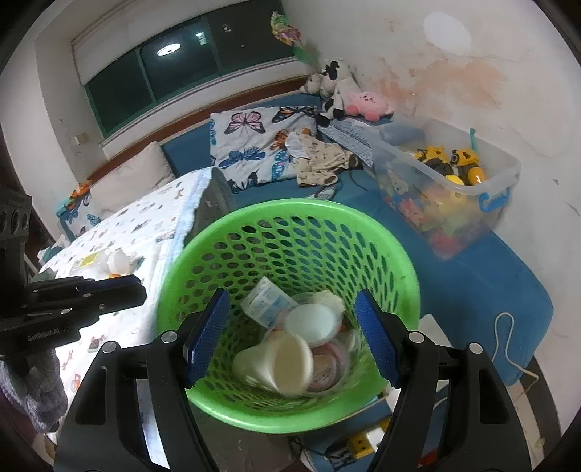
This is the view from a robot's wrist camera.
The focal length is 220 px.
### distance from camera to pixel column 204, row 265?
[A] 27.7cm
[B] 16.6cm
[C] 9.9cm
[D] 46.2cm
A

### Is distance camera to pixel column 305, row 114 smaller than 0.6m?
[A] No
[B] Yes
A

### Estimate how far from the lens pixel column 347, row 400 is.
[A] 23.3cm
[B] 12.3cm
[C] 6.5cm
B

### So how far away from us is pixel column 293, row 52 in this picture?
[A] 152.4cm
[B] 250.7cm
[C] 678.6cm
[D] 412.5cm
A

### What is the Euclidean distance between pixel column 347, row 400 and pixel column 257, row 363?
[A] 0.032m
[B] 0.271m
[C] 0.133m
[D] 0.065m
C

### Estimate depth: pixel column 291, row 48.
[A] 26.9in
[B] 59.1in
B

